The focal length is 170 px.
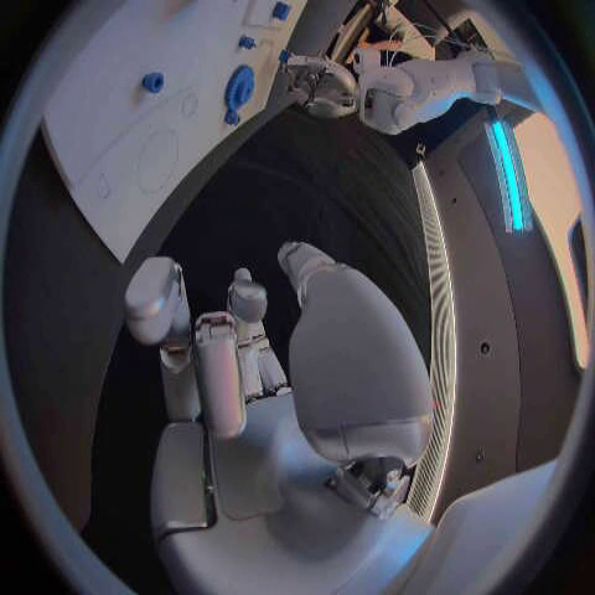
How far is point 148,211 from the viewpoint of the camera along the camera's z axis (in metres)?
0.153
